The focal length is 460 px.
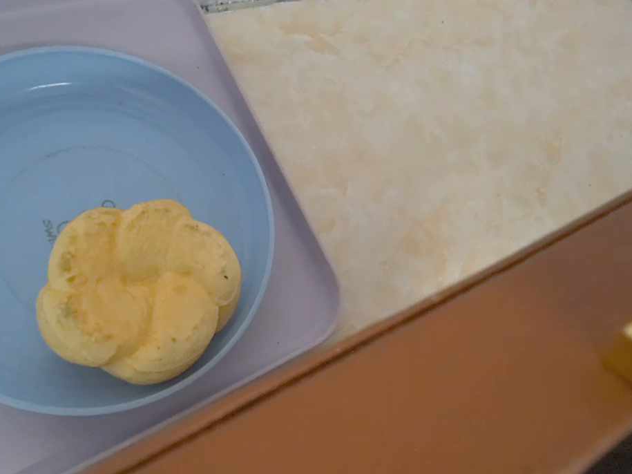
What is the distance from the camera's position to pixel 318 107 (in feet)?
1.17

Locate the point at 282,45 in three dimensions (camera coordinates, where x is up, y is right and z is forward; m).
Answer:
(0.130, -0.028, 0.366)

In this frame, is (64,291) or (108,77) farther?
(108,77)

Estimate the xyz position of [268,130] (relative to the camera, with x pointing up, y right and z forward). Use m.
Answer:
(0.066, -0.034, 0.329)

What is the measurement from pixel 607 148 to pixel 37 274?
1.563 feet

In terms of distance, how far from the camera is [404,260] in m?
0.33

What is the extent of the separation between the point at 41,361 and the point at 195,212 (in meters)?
0.12

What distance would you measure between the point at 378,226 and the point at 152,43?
7.53 inches

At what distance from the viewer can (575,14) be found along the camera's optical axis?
531mm

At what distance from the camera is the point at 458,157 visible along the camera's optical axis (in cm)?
39.0

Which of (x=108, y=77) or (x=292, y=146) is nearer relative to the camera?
(x=108, y=77)

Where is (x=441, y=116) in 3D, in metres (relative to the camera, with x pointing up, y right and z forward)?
(0.086, 0.095, 0.401)

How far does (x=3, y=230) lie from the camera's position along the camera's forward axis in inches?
8.95

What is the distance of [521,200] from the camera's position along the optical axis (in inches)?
15.68

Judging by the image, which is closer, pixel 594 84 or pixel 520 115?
pixel 520 115

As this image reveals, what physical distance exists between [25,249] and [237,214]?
11.7 cm

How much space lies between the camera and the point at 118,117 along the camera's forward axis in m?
0.28

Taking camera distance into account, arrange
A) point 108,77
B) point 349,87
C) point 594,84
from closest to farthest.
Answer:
point 108,77 → point 349,87 → point 594,84

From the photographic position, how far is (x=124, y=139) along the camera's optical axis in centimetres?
27.4

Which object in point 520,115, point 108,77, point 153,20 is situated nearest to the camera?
point 108,77

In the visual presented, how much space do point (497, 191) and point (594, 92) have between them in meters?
0.18

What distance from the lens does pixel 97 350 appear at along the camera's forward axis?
0.19m

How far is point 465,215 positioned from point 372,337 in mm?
312
